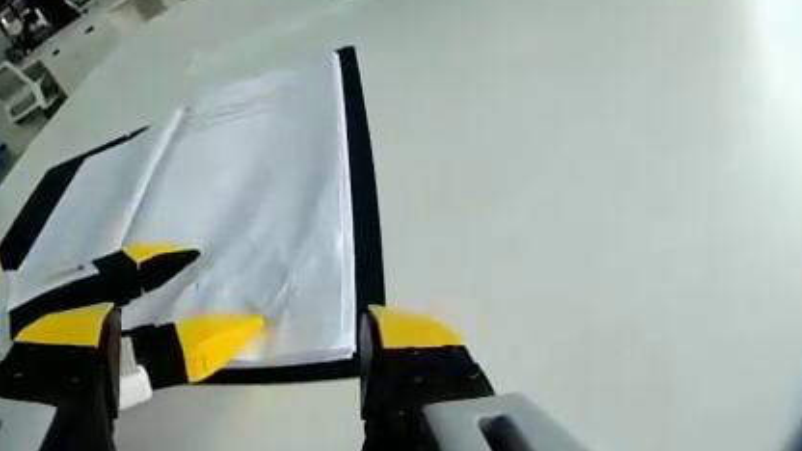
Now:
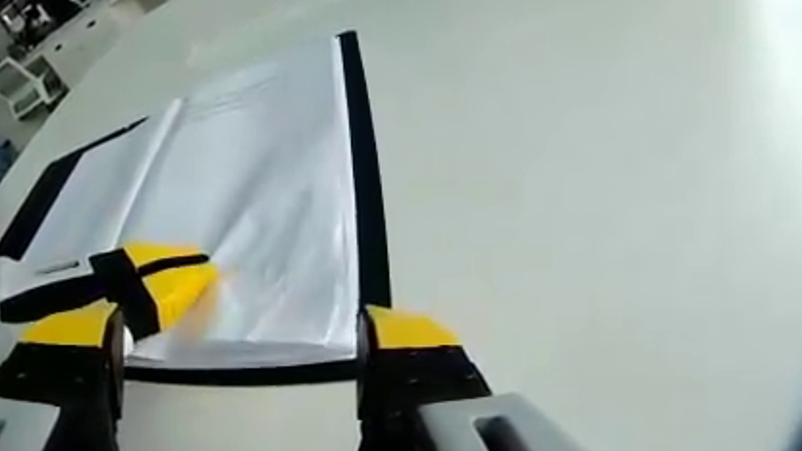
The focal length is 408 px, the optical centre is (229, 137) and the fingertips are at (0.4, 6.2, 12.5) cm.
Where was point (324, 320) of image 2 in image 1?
[326, 324]
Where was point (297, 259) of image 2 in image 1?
[299, 265]
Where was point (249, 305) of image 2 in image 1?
[251, 309]
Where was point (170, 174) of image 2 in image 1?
[172, 182]
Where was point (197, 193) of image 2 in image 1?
[199, 202]
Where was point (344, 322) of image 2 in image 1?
[344, 325]
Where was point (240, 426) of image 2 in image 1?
[242, 425]
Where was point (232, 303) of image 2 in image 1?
[234, 307]
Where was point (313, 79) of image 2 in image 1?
[313, 93]
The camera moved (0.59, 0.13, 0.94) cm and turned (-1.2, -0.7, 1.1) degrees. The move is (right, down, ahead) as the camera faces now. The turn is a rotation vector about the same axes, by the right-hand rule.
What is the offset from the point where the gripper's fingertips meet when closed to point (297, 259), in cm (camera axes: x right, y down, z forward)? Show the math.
Match in image 1: (299, 265)
Lens distortion: small
Without the rotation = (299, 265) rotated by (1.2, 0.7, -1.1) degrees = (306, 255)
Disparity in x = 306 - 297 = 9 px, too small to triangulate
Depth ~ 19.8 cm
Right of the camera ~ 3.4 cm
Down from the camera ~ 6.2 cm
From the fingertips = (right, down, depth) - fingertips = (3.4, 6.2, 19.8) - (0.4, 6.2, 12.5) = (3.0, 0.0, 7.3) cm
Would the fingertips close on that exact spot? no
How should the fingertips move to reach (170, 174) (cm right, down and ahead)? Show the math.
Match in image 1: (172, 182)
Lens distortion: small
Without the rotation = (172, 182) rotated by (1.2, 0.7, -1.1) degrees = (178, 174)
Disparity in x = 178 - 170 = 8 px, too small to triangulate
Depth ~ 33.9 cm
Right of the camera = (x - centre x) * depth / focal length = (170 - 229) * 33.9 / 408 = -4.9 cm
Down from the camera = (y - centre y) * depth / focal length = (174 - 137) * 33.9 / 408 = 3.1 cm
From the fingertips = (right, down, depth) - fingertips = (-4.9, 3.1, 33.9) - (0.4, 6.2, 12.5) = (-5.3, -3.1, 21.4) cm
Would the fingertips close on that exact spot? no
